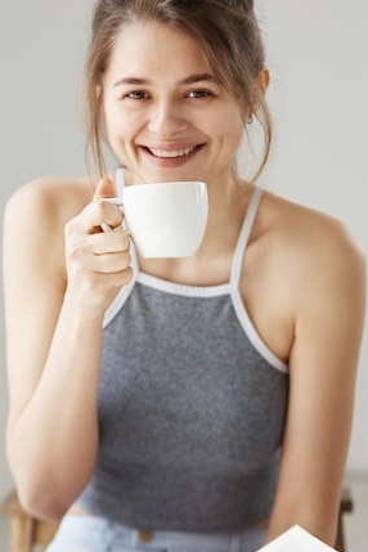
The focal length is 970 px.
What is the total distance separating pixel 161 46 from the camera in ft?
4.27

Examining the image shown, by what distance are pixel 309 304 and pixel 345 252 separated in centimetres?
11

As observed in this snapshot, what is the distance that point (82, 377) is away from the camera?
53.6 inches

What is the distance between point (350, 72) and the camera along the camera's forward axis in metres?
3.38

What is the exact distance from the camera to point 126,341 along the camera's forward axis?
1464mm

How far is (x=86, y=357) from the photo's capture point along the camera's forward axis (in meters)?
1.34

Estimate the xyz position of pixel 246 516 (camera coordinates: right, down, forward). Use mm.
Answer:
(98, 378, 1530)

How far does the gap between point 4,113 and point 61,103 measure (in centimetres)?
21

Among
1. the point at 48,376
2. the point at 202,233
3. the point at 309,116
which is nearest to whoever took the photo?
the point at 202,233

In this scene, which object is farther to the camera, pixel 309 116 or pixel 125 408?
pixel 309 116

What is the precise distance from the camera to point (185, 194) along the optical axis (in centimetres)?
110

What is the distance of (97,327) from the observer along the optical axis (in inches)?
51.9

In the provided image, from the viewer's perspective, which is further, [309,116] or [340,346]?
[309,116]

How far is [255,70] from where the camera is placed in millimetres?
1410

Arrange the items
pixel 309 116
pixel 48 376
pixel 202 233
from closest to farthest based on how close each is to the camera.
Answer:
pixel 202 233 < pixel 48 376 < pixel 309 116

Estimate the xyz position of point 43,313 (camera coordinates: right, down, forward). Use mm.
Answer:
(-214, 57, 1472)

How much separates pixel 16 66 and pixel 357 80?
1.20 m

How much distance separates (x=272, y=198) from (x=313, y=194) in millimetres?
1922

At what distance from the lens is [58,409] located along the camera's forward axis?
1.39 metres

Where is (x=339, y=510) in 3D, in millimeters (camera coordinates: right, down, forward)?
(240, 363, 1511)

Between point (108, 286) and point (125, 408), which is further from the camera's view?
point (125, 408)

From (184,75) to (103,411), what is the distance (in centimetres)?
52

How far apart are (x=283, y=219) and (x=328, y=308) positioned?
17 cm
